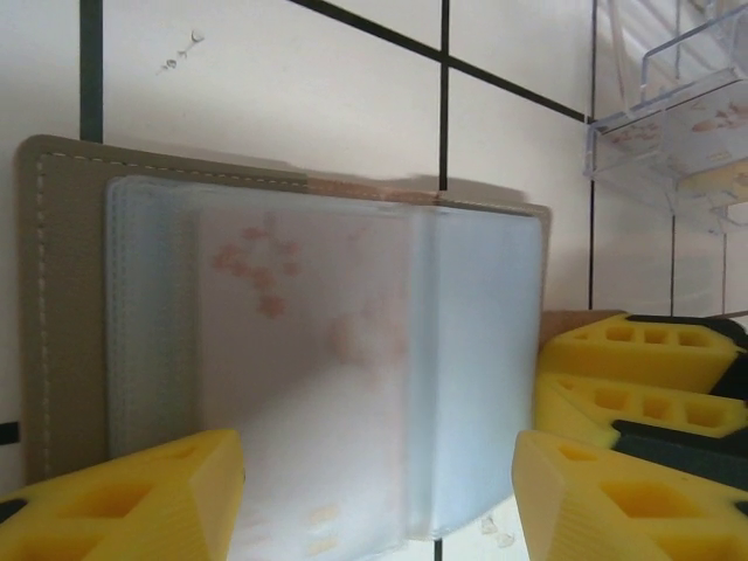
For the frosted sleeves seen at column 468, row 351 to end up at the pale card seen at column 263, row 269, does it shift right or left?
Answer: Left.
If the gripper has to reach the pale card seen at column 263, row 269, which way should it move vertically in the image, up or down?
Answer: Up.
